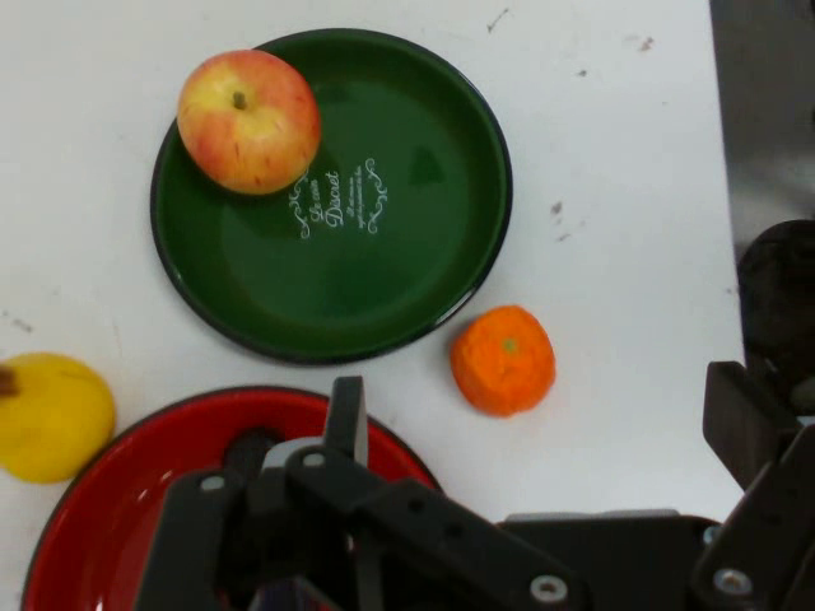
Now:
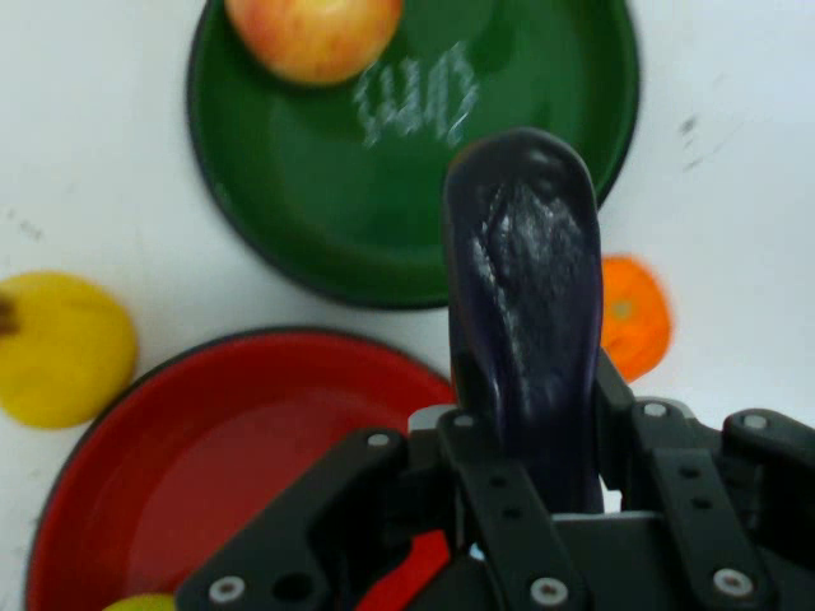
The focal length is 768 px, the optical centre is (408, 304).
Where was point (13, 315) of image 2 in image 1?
[13, 381]
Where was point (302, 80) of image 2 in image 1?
[246, 191]
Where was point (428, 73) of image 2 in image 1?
[346, 182]
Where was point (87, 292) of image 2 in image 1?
[72, 367]
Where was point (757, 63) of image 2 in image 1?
[601, 158]
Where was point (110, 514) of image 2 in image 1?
[92, 560]
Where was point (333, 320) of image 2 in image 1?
[279, 380]
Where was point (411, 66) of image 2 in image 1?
[333, 178]
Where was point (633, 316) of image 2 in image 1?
[514, 351]
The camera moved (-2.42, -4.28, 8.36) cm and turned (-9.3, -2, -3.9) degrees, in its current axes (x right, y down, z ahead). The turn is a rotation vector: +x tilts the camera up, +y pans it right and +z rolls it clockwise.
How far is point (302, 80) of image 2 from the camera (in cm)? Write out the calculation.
Match in image 1: (246, 191)
Lens distortion: small
Without the rotation = (246, 191) rotated by (9.3, 2, 3.9) degrees = (281, 50)
Disparity in y = 50 - 80 = -30 px
Pixels from centre = 50 - 304 = -254 px
Depth = (focal length × move down - pixels from centre × move ahead) / disparity = (768 × (-4.28) - (-254) × 8.36) / (-30) = (-3287.04 - (-2123.44)) / (-30) = -1163.6 / (-30) = 38.8 cm
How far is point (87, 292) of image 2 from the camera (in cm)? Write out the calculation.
Match in image 1: (72, 367)
Lens distortion: small
Without the rotation = (72, 367) rotated by (9.3, 2, 3.9) degrees = (104, 220)
Disparity in y = 220 - 292 = -72 px
Pixels from centre = 220 - 304 = -84 px
Depth = (focal length × move down - pixels from centre × move ahead) / disparity = (768 × (-4.28) - (-84) × 8.36) / (-72) = (-3287.04 - (-702.24)) / (-72) = -2584.8 / (-72) = 35.9 cm
